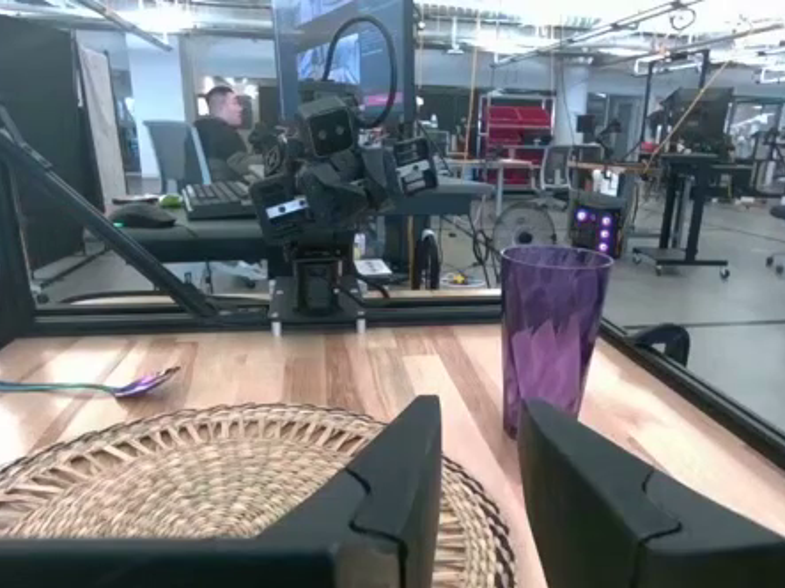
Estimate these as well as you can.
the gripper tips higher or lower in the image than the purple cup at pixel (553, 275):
lower
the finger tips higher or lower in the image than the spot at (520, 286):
lower
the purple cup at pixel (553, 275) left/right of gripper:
right
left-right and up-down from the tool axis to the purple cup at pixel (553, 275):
right 3.2 in, then down 2.4 in
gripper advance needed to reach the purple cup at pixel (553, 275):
12.4 in
